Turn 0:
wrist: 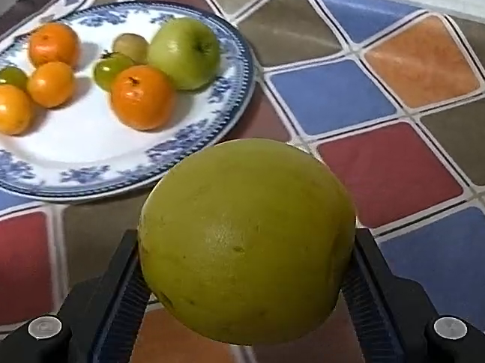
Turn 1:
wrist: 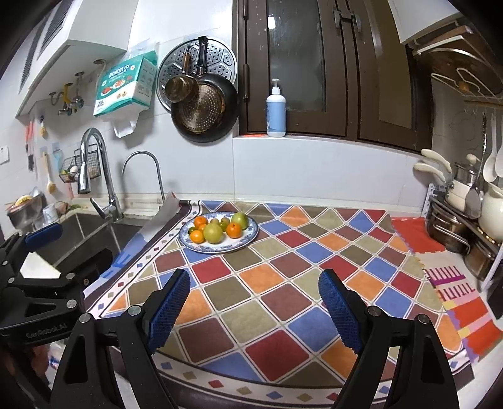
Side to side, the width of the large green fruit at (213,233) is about 5 cm.
